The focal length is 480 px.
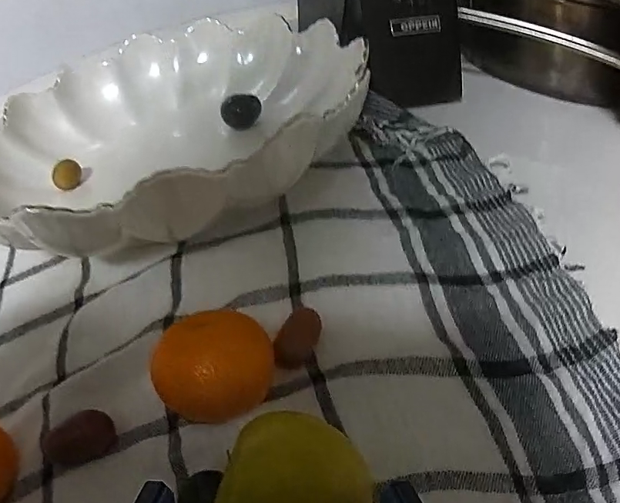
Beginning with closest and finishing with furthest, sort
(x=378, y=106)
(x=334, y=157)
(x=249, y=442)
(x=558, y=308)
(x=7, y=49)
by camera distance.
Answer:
1. (x=249, y=442)
2. (x=558, y=308)
3. (x=334, y=157)
4. (x=378, y=106)
5. (x=7, y=49)

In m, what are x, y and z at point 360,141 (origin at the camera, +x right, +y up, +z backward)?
(0.034, 0.077, -0.321)

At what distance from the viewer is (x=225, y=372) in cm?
15.7

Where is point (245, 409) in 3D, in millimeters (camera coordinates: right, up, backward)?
(-23, -57, -163)

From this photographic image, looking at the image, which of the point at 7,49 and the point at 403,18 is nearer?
the point at 403,18

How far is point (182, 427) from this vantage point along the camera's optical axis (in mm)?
172

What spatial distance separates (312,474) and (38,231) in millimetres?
164

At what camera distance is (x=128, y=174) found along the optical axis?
1.037 ft

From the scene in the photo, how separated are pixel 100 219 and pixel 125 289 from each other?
55 millimetres

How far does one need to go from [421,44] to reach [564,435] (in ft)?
0.94

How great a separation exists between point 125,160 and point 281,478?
0.28 meters

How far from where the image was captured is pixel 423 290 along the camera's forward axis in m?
0.22

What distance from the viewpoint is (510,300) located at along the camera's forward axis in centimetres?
20.7

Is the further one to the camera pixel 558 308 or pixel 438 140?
pixel 438 140

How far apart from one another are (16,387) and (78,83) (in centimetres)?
28.0

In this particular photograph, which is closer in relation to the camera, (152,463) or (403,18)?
(152,463)

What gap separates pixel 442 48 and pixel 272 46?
132 millimetres

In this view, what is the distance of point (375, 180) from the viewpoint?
0.938ft

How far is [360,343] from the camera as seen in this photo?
197mm

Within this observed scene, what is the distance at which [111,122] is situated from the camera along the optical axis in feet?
1.22

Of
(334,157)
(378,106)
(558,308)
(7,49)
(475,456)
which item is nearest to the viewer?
(475,456)

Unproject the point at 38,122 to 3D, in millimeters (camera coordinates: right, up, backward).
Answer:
(-217, 119, -338)

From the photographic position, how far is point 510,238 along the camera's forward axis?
0.24 meters
